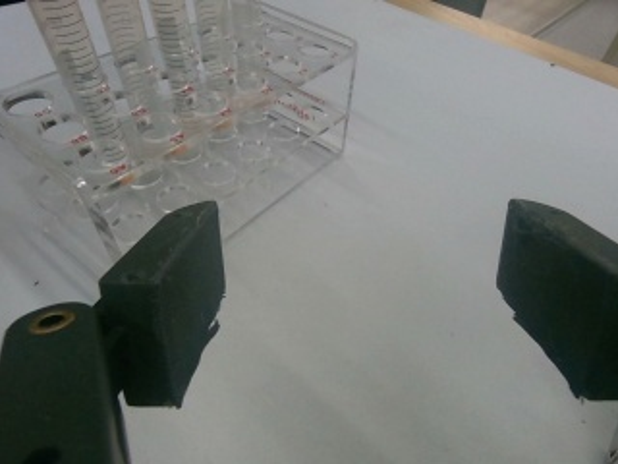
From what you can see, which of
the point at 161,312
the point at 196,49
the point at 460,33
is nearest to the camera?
the point at 161,312

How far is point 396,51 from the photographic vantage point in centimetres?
37.3

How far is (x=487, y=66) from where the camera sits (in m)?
0.361

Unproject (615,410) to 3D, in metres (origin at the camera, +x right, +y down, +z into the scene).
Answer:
(0.126, 0.074, 0.165)

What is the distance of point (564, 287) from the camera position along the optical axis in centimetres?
7.7

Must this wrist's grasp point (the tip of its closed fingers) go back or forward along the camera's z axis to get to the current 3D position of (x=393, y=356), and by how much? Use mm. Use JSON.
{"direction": "forward", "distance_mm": 67}

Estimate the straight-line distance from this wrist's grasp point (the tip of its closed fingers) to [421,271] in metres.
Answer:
0.107

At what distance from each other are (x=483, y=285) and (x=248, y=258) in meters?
0.118

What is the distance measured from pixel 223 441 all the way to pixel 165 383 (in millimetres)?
97

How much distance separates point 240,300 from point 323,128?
0.106m

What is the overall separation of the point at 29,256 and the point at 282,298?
0.124m

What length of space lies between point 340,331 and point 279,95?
0.109m

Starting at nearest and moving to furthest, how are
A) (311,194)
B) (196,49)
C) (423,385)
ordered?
(423,385), (196,49), (311,194)

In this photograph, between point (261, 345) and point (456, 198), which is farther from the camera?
point (456, 198)

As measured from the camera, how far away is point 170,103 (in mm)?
177

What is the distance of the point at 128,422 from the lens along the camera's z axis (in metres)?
0.159

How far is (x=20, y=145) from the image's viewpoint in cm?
15.8

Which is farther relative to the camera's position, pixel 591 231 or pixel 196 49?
pixel 196 49

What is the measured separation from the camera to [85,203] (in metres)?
0.142

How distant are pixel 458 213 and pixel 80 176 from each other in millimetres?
188

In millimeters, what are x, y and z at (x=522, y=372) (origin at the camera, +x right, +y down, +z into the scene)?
(92, 60, 175)

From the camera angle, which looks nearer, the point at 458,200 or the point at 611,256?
the point at 611,256

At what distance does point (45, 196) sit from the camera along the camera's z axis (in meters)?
0.207

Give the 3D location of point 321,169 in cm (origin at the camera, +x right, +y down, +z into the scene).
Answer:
(0.8, -3.9, 25.9)

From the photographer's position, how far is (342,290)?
0.657 feet

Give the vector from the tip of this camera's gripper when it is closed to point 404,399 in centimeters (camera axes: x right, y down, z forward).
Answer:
(2.3, 6.1, 5.5)

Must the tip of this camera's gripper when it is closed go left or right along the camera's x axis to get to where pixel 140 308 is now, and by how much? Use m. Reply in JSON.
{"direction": "left", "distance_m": 0.042}
